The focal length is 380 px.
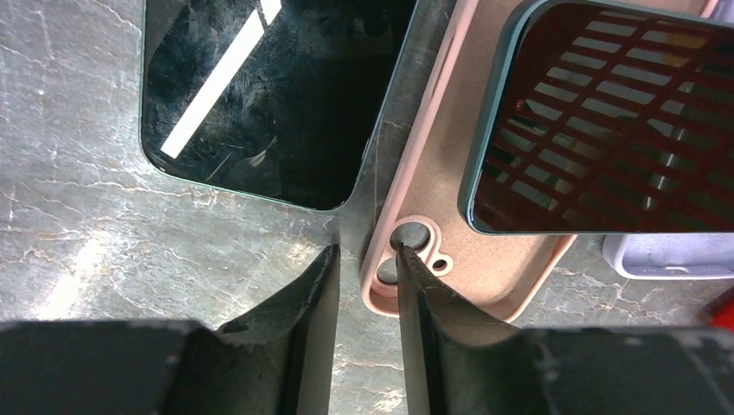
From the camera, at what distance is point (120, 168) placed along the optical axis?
127 mm

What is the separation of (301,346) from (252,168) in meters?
0.078

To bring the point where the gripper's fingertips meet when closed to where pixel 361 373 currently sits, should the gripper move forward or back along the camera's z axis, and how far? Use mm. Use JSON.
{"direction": "forward", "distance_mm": 41}

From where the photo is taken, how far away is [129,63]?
0.112 m

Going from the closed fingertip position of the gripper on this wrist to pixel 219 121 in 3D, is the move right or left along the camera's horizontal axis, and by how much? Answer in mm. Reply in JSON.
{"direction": "left", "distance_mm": 47}

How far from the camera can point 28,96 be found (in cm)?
11.3

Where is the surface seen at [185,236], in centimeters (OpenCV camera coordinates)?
(-7.1, 1.1, 14.2)

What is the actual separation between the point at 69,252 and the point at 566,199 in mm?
181

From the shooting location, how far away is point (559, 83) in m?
0.109

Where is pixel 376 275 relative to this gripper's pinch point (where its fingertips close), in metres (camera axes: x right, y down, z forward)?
(0.003, 0.010, 0.010)

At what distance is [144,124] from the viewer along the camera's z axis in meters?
0.117

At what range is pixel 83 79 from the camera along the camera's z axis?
0.113 m

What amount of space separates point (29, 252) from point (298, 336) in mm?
134

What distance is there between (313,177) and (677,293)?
0.633ft

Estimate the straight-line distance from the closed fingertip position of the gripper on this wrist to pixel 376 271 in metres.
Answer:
0.009

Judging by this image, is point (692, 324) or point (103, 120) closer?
point (103, 120)

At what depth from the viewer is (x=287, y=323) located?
0.076m

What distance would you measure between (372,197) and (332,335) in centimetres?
5.3

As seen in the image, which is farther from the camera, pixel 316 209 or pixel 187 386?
pixel 316 209

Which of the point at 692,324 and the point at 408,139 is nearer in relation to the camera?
the point at 408,139

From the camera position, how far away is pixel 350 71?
0.389 feet

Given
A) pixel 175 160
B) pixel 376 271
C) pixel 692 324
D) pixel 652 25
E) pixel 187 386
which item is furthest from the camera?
pixel 692 324

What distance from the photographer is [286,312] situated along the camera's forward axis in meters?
0.084

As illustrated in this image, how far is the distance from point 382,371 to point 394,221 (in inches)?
3.64

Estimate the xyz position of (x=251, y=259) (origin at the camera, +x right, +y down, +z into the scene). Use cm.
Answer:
(-4.9, 2.1, 15.0)

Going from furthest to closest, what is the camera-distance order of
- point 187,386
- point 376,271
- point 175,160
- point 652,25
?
point 376,271
point 175,160
point 652,25
point 187,386

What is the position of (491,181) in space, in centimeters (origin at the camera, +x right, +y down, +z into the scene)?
(3.7, -0.9, 11.8)
